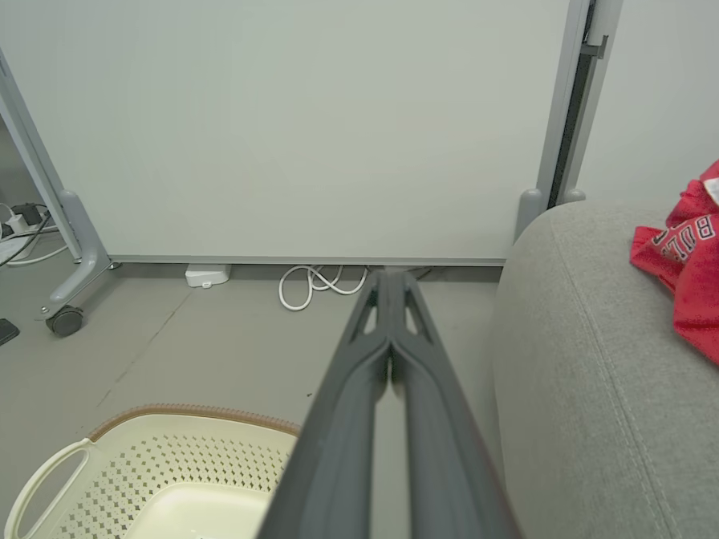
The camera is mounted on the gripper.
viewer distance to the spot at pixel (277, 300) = 35 inches
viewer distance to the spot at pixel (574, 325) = 12 inches
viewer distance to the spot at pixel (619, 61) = 22 inches
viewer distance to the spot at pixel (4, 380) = 30 inches
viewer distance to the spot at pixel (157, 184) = 32 inches
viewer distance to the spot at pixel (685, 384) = 9 inches
